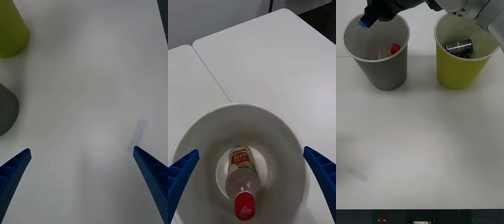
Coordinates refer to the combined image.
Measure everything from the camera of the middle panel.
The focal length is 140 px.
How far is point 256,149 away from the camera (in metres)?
0.418

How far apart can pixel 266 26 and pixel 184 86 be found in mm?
525

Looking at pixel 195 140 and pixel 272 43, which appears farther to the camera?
pixel 272 43

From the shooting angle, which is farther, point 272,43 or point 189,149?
point 272,43

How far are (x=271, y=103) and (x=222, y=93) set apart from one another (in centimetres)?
18.5

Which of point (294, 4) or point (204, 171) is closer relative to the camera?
point (204, 171)

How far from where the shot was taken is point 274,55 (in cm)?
62.0

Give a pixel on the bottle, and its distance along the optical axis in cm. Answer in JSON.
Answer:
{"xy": [242, 178], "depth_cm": 28.1}

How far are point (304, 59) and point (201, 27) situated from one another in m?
1.238

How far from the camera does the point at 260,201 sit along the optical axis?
315mm

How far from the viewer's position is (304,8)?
2.085 metres

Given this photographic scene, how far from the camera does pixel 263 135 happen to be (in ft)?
1.091

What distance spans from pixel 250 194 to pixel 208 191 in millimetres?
99

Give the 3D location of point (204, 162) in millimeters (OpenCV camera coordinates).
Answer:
(-106, 116, 317)

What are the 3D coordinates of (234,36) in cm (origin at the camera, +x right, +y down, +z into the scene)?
(-7.9, -37.2, 66.6)

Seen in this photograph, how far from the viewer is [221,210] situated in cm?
28.0

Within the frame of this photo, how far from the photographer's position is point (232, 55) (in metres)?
0.607

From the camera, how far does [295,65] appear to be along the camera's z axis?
1.953 feet
